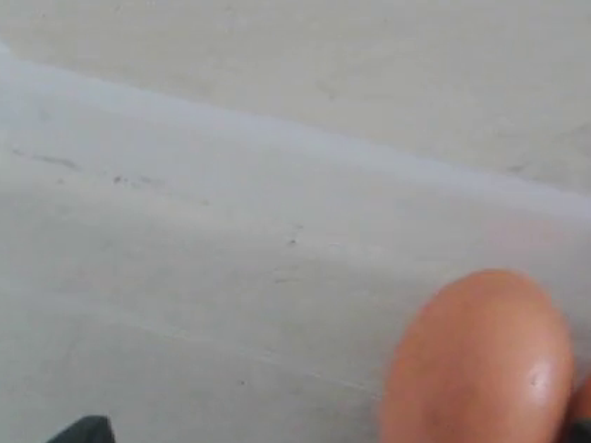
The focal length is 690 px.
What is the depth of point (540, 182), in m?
0.210
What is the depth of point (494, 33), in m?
0.222
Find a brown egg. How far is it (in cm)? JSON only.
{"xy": [478, 381], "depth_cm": 15.5}
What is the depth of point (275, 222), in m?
0.214
